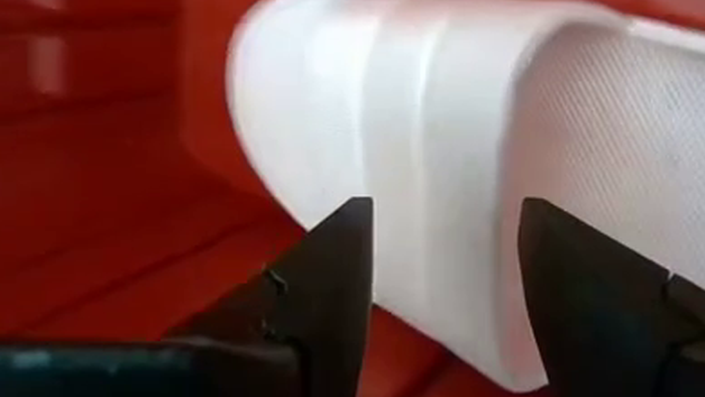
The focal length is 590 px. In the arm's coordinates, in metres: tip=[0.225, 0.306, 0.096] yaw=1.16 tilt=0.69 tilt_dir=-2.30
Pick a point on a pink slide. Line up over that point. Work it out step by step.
Pink slide: pixel (590, 183)
Spot straight below the gripper: (583, 163)
Error right in the picture ≈ 0.000 m
Error up in the picture ≈ -0.005 m
Picture right, in the arm's axes = (cos(yaw), sin(yaw)) = (cos(1.16), sin(1.16)) = (0.399, 0.917)
Picture up, in the arm's axes = (-sin(yaw), cos(yaw)) = (-0.917, 0.399)
Move = error right * picture right + error up * picture up = 0.000 * (0.399, 0.917) + (-0.005) * (-0.917, 0.399) = (0.005, -0.002) m
Target = tip + move = (0.225, 0.306) + (0.005, -0.002) = (0.230, 0.304) m
Distance to move = sqrt(0.005^2 + (-0.002)^2) = 0.005 m
Lined up already (within 0.02 m)? 0.005 < 0.02, so yes
